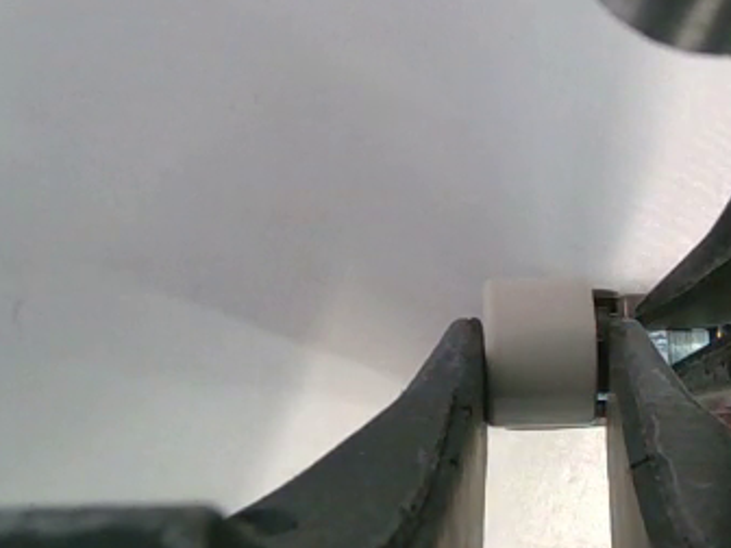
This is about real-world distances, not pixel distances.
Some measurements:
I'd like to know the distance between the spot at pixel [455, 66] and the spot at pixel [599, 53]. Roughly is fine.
Measured point to point, the spot at pixel [455, 66] and the spot at pixel [599, 53] are 4 cm apart.
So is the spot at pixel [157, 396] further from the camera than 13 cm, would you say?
yes
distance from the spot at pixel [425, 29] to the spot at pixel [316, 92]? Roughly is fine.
A string stretched from the spot at pixel [425, 29] to the spot at pixel [316, 92] would measure 3 cm.
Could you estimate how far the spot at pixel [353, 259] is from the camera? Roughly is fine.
The spot at pixel [353, 259] lies at roughly 20 cm from the camera.
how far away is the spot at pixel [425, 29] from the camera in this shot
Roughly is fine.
Relative to the camera, the spot at pixel [425, 29] sits at a depth of 20 cm.
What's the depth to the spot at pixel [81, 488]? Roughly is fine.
The camera is separated from the spot at pixel [81, 488] by 18 cm.
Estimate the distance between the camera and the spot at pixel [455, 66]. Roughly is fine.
The distance between the camera and the spot at pixel [455, 66] comes out to 20 cm.
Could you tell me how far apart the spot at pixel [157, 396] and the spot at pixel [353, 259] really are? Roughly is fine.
The Euclidean distance from the spot at pixel [157, 396] to the spot at pixel [353, 259] measures 4 cm.
